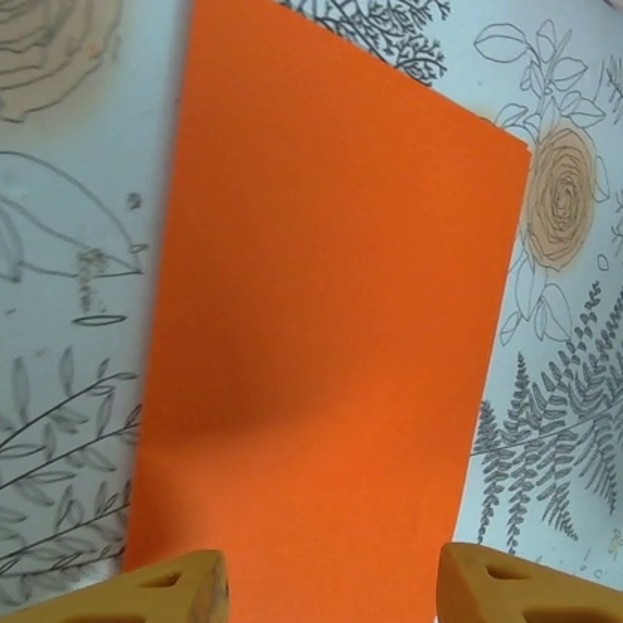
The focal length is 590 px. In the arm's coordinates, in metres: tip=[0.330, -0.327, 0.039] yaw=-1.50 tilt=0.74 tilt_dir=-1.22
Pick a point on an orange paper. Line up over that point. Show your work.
Orange paper: at (314, 372)
Spot straight below the gripper: (238, 511)
Error right in the image ≈ 0.019 m
Error up in the image ≈ 0.025 m
Image right, in the arm's axes = (cos(yaw), sin(yaw)) = (cos(-1.50), sin(-1.50)) = (0.071, -0.997)
Image up, in the arm's axes = (-sin(yaw), cos(yaw)) = (0.997, 0.071)
Move = error right × image right + error up × image up = 0.019 × (0.071, -0.997) + 0.025 × (0.997, 0.071) = (0.026, -0.017) m
Goal = tip + move = (0.330, -0.327) + (0.026, -0.017) = (0.356, -0.344) m
Distance to move = √(0.026² + (-0.017)²) = 0.031 m
Already lined up (within 0.02 m)? 0.031 ≥ 0.02, so no
